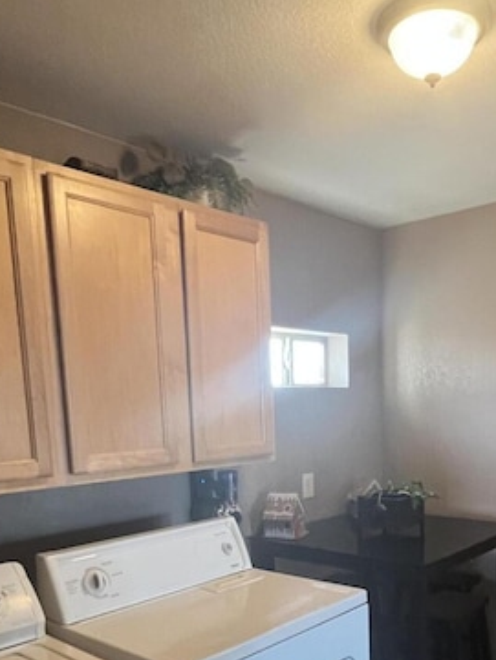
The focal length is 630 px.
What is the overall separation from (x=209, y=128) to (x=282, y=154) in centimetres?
34

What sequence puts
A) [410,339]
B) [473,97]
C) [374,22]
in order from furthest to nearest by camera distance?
1. [410,339]
2. [473,97]
3. [374,22]

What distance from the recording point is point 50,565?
5.81 ft

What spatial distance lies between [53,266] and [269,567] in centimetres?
154

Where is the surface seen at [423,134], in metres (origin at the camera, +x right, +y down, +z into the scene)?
(0.65, -0.66, 2.49)

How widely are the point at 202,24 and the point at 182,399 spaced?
1.02m

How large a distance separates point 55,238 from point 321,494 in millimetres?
1792

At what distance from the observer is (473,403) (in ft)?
10.4

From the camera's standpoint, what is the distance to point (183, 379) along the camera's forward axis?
7.20 feet

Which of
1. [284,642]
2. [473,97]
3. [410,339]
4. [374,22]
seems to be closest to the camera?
[284,642]

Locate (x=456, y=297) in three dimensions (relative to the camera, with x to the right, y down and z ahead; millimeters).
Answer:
(1084, -138, 3309)

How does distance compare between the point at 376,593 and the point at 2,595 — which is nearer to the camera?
the point at 2,595

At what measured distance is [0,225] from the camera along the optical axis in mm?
1873

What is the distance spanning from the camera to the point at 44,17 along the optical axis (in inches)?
74.4

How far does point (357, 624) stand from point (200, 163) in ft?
5.61

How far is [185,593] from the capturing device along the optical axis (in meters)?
1.96

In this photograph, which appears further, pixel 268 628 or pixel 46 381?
pixel 46 381

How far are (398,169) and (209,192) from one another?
854 mm

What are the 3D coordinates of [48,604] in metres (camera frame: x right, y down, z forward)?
(-0.57, 0.79, 1.73)

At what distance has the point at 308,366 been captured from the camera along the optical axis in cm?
334

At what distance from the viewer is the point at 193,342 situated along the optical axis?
2238mm

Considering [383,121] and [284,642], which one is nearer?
[284,642]

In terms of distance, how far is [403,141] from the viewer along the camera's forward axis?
2.56 meters
